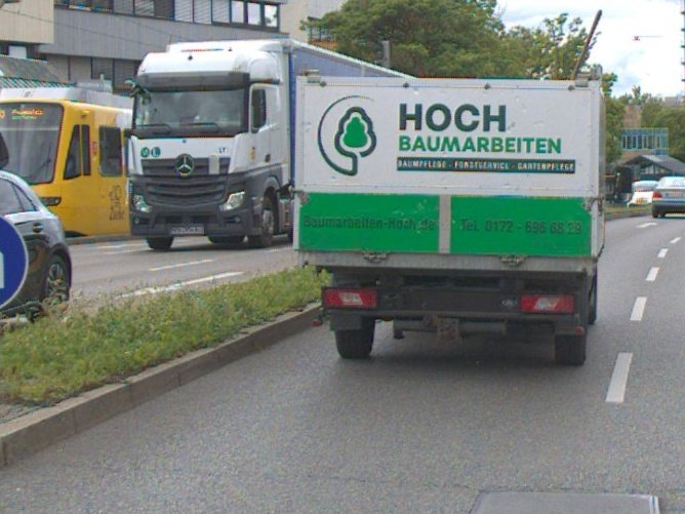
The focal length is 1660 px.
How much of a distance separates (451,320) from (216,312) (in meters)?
3.03

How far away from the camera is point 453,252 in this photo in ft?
36.8

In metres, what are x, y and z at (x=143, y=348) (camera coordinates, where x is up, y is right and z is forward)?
(-0.59, -1.36, 11.76)

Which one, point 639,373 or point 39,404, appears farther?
point 639,373

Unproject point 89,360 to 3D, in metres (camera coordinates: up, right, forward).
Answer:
(-0.62, -1.59, 10.83)

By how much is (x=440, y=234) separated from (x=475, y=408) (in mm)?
1202

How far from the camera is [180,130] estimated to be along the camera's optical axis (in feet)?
107

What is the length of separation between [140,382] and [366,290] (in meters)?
1.98

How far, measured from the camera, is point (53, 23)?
7583 centimetres

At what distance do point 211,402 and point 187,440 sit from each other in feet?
4.71

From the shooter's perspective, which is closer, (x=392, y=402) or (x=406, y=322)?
(x=392, y=402)

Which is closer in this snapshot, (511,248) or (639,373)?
(511,248)

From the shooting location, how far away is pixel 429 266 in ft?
37.0

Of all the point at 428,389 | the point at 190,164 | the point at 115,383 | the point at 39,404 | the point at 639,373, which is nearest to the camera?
the point at 39,404

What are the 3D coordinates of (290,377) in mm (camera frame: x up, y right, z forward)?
(-818, -364, 12041)

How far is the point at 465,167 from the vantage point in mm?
11185

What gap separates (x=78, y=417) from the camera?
32.2ft

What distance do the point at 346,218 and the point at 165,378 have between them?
61.5 inches

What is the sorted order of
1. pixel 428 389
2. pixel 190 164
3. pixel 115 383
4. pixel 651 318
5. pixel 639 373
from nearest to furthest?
pixel 115 383 < pixel 428 389 < pixel 639 373 < pixel 651 318 < pixel 190 164

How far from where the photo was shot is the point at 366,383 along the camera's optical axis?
38.8 feet

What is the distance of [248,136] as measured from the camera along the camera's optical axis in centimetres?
3224

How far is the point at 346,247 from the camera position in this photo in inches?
446

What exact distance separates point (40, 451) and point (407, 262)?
3.13 meters
